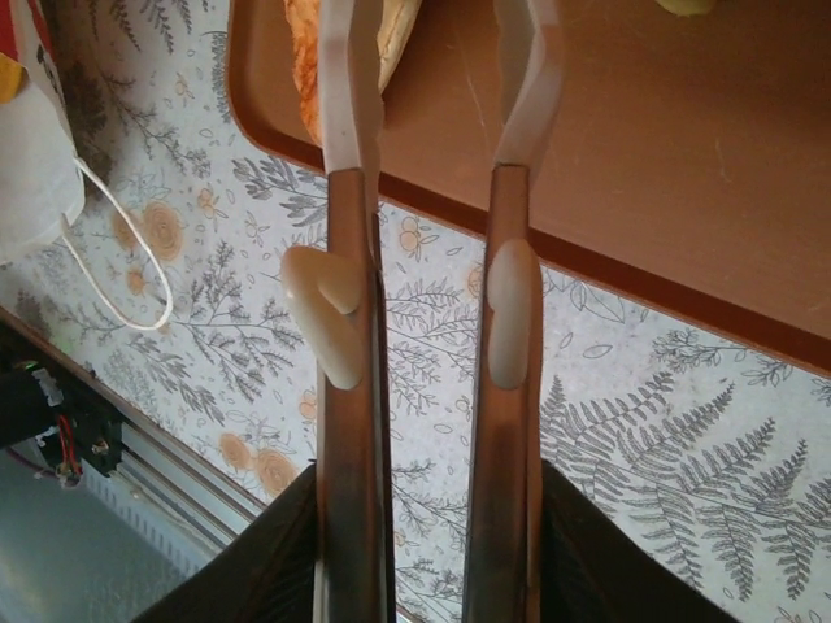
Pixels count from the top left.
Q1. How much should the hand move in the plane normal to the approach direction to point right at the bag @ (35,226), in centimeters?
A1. Shift 26.9 centimeters left and 3.0 centimeters down.

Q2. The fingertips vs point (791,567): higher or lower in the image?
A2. In the image, the fingertips appear higher than point (791,567).

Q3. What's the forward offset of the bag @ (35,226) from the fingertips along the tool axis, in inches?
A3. Approx. 10.5 inches.

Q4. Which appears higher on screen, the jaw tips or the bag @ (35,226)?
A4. In the camera image, the bag @ (35,226) appears higher than the jaw tips.

